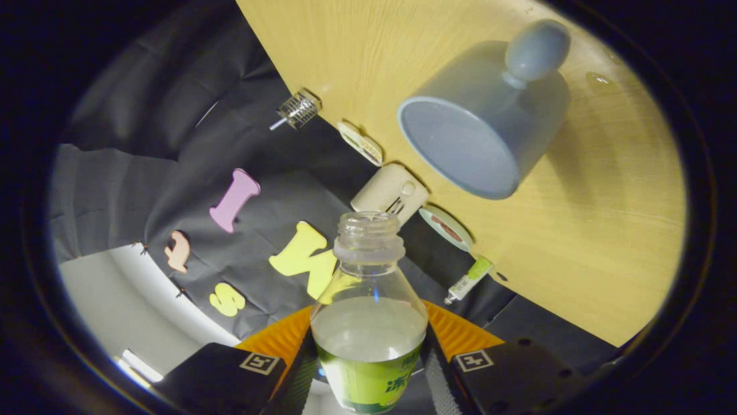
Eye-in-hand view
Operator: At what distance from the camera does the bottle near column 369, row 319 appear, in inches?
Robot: approx. 3.5 inches
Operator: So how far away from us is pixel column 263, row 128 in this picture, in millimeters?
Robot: approx. 717 millimeters
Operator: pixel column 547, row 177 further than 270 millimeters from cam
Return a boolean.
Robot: false
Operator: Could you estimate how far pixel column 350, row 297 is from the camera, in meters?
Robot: approx. 0.096 meters
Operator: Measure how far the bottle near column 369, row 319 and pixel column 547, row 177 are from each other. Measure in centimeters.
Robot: approx. 23.5 centimeters
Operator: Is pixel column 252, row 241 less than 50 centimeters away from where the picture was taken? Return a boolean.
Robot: false
